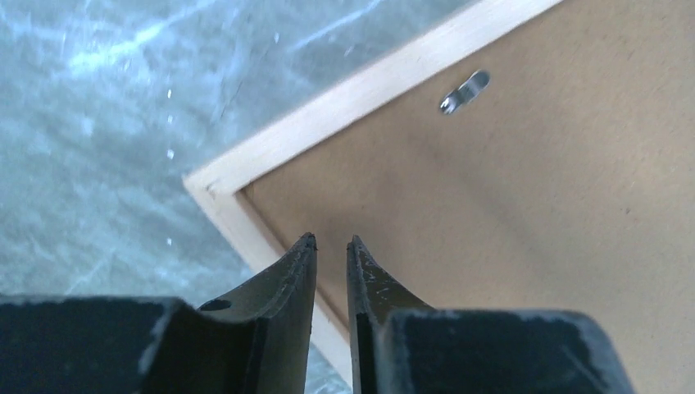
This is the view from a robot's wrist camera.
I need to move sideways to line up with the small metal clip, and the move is 5.5 cm to the right.
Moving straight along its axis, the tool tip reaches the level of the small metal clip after 4.7 cm.
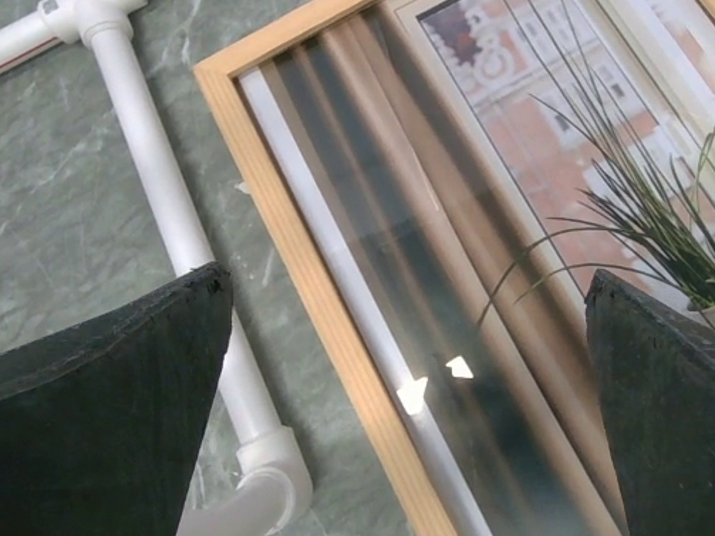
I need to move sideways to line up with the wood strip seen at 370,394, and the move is 3.2 cm to the left.
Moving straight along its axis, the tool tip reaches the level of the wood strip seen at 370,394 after 6.4 cm.
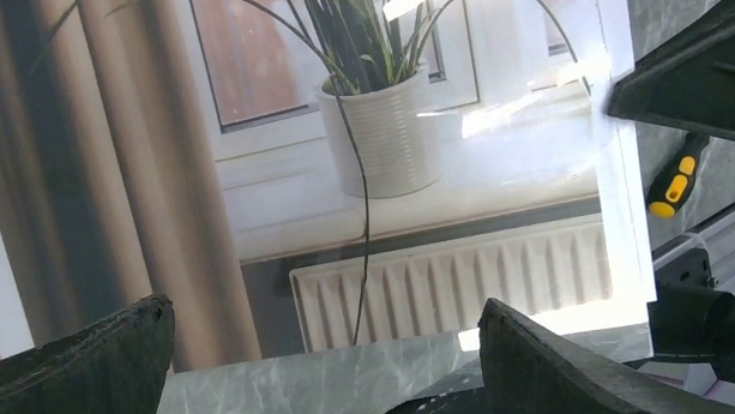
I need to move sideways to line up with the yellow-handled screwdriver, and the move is 29.7 cm to the right.
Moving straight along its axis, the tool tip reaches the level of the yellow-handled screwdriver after 25.5 cm.
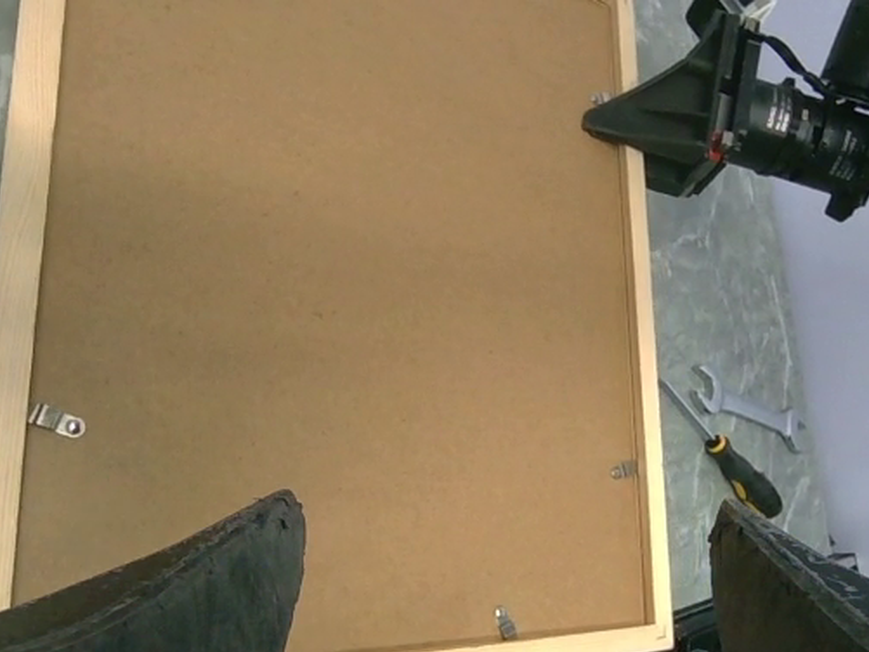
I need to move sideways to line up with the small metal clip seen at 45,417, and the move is 17.5 cm to the left.
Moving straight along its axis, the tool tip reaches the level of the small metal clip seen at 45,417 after 9.1 cm.
